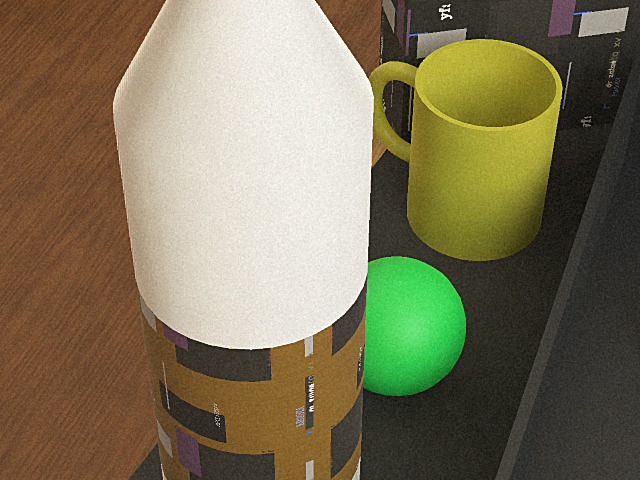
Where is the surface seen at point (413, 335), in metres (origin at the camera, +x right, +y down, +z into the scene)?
(0.043, 0.044, 0.621)

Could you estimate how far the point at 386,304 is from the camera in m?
0.623

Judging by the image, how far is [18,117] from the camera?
2.094 meters

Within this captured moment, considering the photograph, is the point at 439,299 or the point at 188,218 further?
the point at 439,299

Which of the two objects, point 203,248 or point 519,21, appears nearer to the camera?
point 203,248

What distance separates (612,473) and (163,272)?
26.5cm

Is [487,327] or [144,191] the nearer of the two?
[144,191]

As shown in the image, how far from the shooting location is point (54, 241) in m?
1.904

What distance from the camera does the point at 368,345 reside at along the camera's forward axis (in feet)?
2.049

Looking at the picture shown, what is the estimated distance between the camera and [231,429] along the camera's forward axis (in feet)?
1.700

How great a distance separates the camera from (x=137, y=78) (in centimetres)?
44.1

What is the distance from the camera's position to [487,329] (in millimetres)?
696

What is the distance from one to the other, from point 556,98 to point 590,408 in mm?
155

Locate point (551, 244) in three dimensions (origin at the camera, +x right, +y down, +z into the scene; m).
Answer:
(0.126, 0.002, 0.740)

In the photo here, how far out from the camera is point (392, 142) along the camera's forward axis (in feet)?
2.487

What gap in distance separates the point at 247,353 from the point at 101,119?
64.99 inches

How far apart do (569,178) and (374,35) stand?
4.915ft
